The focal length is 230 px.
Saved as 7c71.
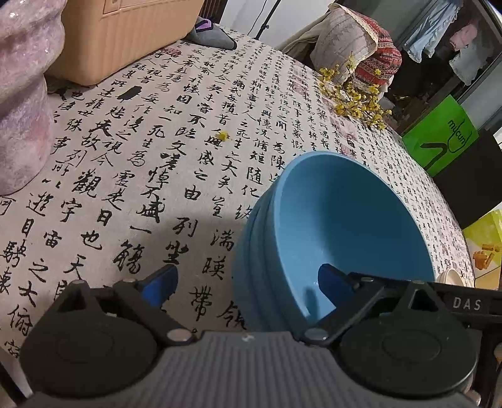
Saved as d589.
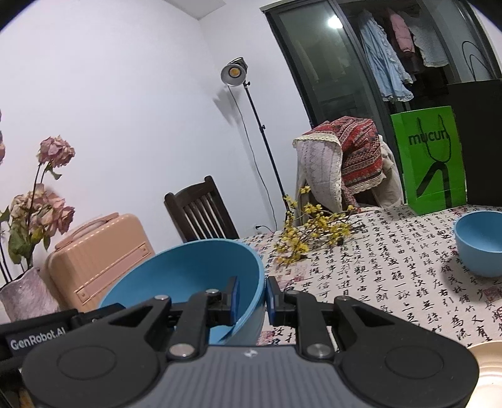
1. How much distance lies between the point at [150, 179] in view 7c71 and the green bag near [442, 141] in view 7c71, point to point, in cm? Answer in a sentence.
They're about 87.9 centimeters apart.
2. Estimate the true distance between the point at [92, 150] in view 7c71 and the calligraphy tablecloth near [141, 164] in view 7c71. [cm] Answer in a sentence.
It comes to 5.7 centimeters.
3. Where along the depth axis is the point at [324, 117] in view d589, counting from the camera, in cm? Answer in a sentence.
I'd say 185.1 centimeters.
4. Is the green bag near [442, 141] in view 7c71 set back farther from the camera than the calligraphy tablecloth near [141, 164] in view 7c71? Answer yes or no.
Yes.
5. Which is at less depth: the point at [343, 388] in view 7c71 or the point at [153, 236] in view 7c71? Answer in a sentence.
The closer one is the point at [343, 388] in view 7c71.
